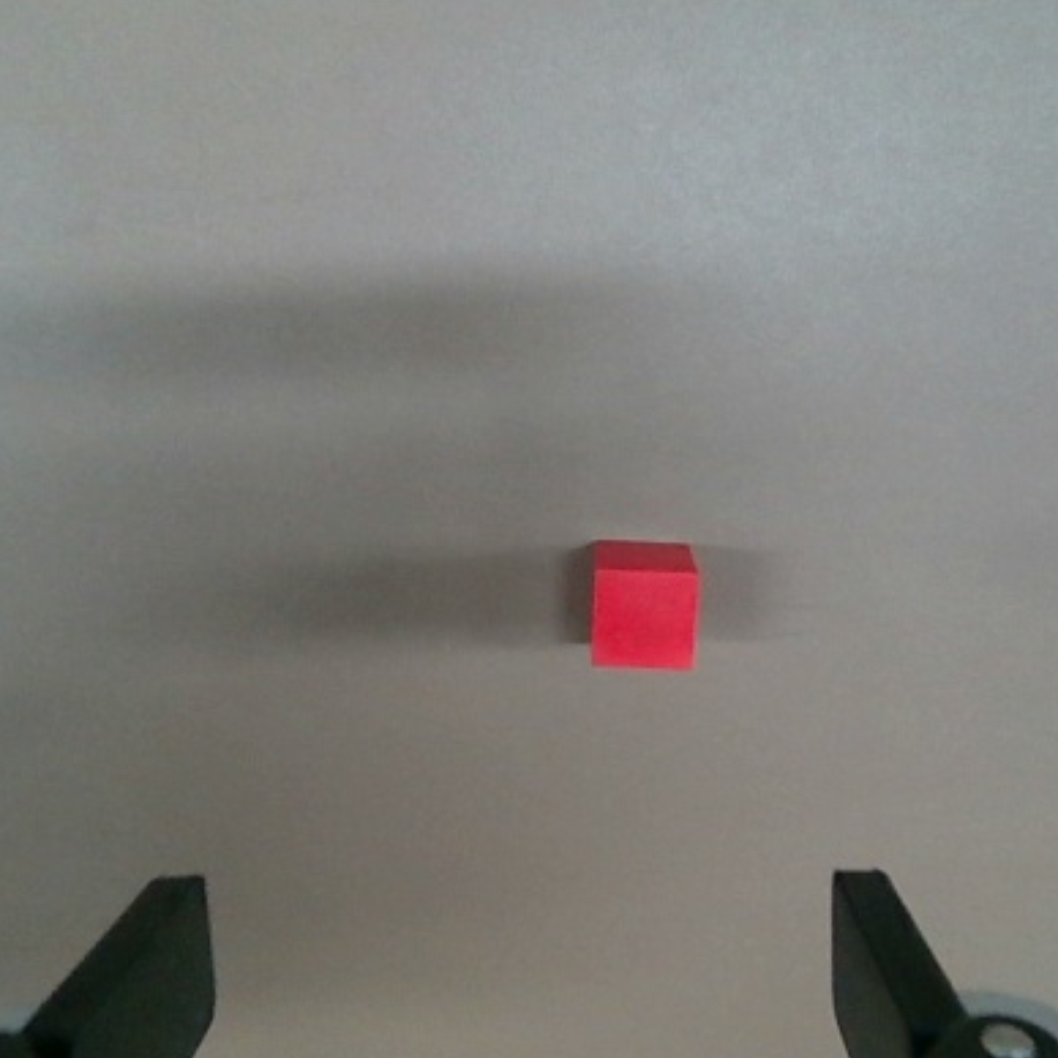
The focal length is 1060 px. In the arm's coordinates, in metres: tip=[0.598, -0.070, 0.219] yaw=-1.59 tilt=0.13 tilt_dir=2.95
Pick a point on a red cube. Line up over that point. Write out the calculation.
Red cube: pixel (644, 582)
Going straight down, the gripper lands at: (569, 522)
Error right in the picture ≈ 0.025 m
Error up in the picture ≈ -0.013 m
Picture right, in the arm's axes = (cos(yaw), sin(yaw)) = (cos(-1.59), sin(-1.59)) = (-0.019, -1.000)
Picture up, in the arm's axes = (-sin(yaw), cos(yaw)) = (1.000, -0.019)
Move = error right × picture right + error up × picture up = 0.025 × (-0.019, -1.000) + (-0.013) × (1.000, -0.019) = (-0.013, -0.025) m
Goal = tip + move = (0.598, -0.070) + (-0.013, -0.025) = (0.585, -0.095) m
Distance to move = √((-0.013)² + (-0.025)²) = 0.028 m
Already lined up (within 0.02 m)? 0.028 ≥ 0.02, so no
